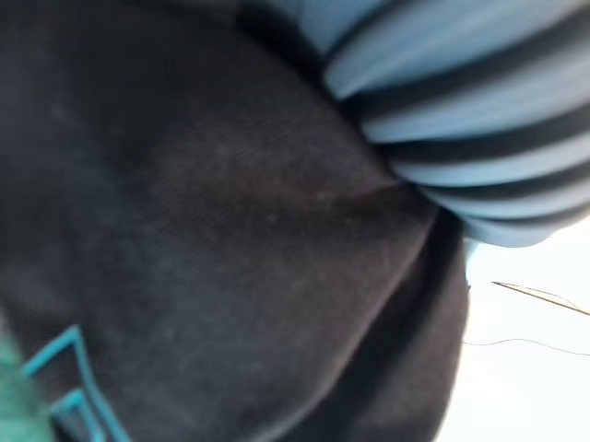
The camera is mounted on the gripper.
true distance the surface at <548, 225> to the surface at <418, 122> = 47 millimeters
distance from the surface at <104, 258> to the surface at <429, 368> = 77 millimeters
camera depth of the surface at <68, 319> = 55 millimeters
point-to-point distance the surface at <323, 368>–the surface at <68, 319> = 52 millimeters
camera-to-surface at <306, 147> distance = 58 millimeters
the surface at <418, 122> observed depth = 60 millimeters
